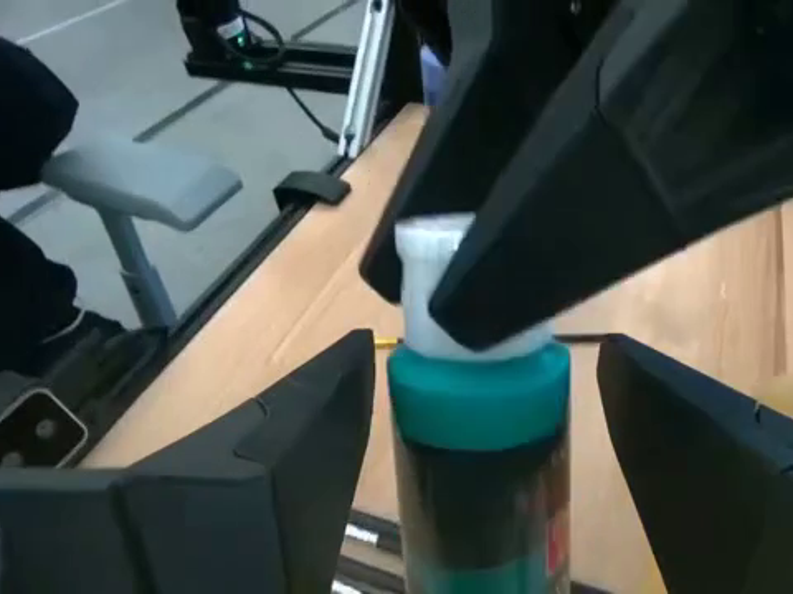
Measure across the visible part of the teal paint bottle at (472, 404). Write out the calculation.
True size: about 3.1 cm
Endpoints: (392, 404), (567, 404)
Apparent size = 567 - 392 = 175 px
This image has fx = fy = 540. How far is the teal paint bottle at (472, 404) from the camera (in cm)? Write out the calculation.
Depth = focal length * true size / apparent size = 540 * 3.1 / 175 = 9.6 cm
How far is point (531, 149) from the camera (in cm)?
7.7
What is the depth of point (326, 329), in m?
0.331
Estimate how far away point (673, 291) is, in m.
0.334
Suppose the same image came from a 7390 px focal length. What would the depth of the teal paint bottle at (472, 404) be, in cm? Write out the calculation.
Depth = focal length * true size / apparent size = 7390 * 3.1 / 175 = 130.9 cm
